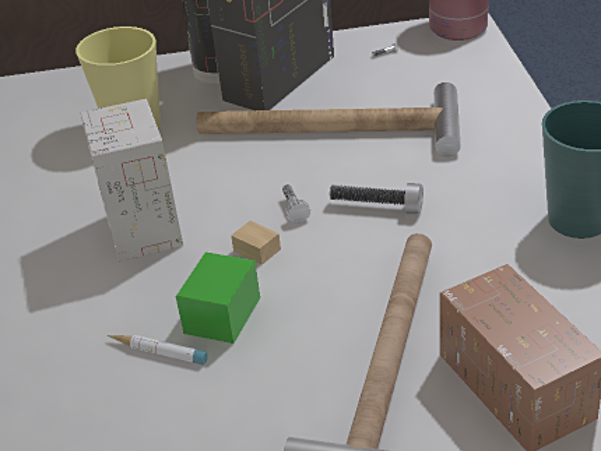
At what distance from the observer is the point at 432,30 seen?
1.33 meters

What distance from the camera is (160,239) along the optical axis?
1034 mm

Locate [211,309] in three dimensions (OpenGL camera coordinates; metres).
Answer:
(-0.075, -0.072, -0.914)

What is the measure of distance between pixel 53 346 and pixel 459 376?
1.169 ft

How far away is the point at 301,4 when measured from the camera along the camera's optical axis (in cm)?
121.9

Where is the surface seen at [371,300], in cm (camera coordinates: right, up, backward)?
(6.4, -6.9, -96.1)

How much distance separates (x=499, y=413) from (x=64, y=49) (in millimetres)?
913

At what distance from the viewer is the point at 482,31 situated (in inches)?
52.17

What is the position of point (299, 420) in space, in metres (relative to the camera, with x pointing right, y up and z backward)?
(-0.001, -0.158, -0.856)

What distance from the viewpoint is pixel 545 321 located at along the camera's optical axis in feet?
2.68

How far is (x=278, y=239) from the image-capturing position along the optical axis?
40.20 inches

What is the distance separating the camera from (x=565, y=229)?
3.297ft

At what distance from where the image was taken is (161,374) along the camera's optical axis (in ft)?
2.99

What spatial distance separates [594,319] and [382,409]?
222 mm

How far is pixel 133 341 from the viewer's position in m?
0.93
